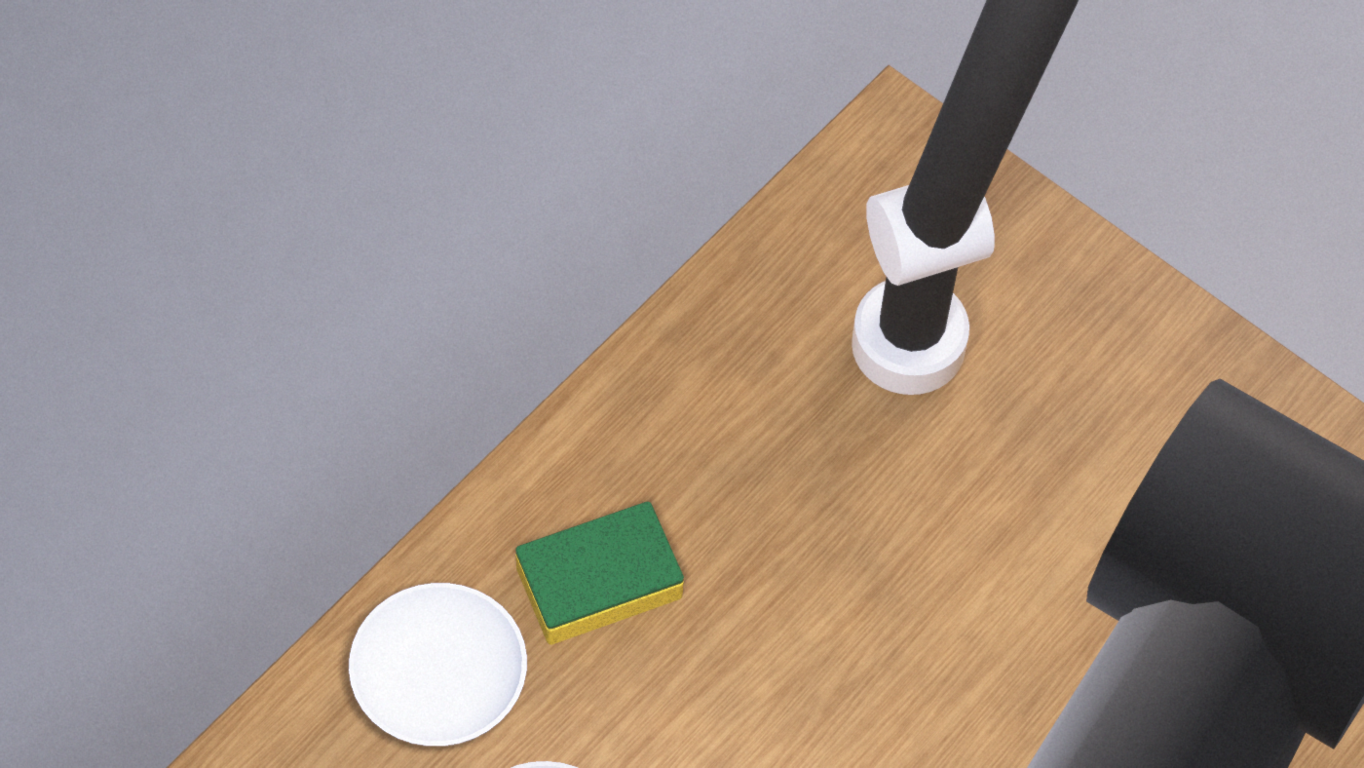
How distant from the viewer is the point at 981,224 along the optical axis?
2.014 meters

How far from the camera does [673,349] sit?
2.169m

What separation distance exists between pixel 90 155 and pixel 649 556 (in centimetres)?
119.0

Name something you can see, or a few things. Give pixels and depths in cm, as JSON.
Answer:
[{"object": "sponge", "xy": [599, 572], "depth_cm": 205.0}]

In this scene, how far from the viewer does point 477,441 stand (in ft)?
9.547

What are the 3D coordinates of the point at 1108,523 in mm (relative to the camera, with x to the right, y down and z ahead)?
(288, 95, 2113)

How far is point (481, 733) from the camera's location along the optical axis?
1993 millimetres

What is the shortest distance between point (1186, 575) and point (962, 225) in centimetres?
73.4

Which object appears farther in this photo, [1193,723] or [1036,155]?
[1036,155]

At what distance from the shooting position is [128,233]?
3.010 metres

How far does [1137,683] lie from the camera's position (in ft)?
4.157

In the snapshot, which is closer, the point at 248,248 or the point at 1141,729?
the point at 1141,729

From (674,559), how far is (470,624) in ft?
0.462

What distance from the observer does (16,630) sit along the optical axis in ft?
9.201

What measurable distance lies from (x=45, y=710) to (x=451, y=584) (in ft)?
2.782

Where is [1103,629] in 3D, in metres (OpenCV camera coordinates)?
(0.280, 0.163, 2.074)

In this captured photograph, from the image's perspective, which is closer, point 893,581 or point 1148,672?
point 1148,672

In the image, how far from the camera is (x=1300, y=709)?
1274mm
